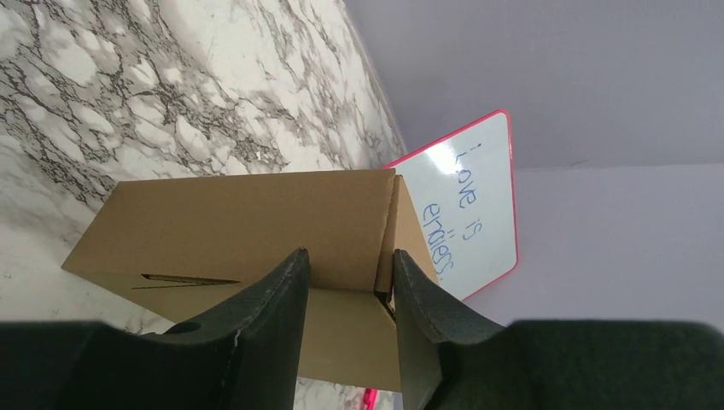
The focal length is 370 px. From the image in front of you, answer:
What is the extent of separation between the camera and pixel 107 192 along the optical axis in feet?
0.734

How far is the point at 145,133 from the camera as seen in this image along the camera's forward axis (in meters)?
0.249

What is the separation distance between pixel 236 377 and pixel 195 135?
0.880 feet

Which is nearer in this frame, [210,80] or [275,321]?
[275,321]

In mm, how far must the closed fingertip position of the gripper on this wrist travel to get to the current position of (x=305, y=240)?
22

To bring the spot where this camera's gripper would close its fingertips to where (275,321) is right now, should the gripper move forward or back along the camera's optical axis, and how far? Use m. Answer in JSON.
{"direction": "back", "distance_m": 0.060}

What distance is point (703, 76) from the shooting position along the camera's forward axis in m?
0.630

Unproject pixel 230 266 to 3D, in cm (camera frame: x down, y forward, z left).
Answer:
(2.5, 16.5, 6.0)

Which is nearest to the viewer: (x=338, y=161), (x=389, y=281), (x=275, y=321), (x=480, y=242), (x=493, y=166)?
(x=275, y=321)

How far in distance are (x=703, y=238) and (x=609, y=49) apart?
49.4 cm

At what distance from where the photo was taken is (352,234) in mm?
153

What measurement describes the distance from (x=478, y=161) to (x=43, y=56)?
0.632 metres

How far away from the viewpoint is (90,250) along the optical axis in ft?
0.661

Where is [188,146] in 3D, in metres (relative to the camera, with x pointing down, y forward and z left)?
(-0.048, 0.283, 0.136)

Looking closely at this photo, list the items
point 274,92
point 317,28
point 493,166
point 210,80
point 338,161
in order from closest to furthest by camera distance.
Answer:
point 210,80 < point 274,92 < point 317,28 < point 338,161 < point 493,166

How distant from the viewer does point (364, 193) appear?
163mm

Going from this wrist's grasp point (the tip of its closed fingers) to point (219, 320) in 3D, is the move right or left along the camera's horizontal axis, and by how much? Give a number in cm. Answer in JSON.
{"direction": "left", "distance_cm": 2.4}

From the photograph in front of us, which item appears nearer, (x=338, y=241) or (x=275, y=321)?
(x=275, y=321)

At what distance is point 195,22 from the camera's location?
0.944 ft

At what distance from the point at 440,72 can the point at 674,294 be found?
2.202 ft

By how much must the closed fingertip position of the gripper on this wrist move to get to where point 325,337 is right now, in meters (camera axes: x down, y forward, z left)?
(0.046, 0.038, 0.013)

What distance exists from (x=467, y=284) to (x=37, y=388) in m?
0.873

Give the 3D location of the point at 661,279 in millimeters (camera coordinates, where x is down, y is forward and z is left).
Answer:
(151, 783, -633)

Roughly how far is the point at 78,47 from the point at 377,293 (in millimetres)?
220

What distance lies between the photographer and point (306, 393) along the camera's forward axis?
0.460 metres

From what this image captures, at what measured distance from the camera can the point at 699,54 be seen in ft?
1.945

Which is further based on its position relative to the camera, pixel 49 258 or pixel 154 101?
pixel 154 101
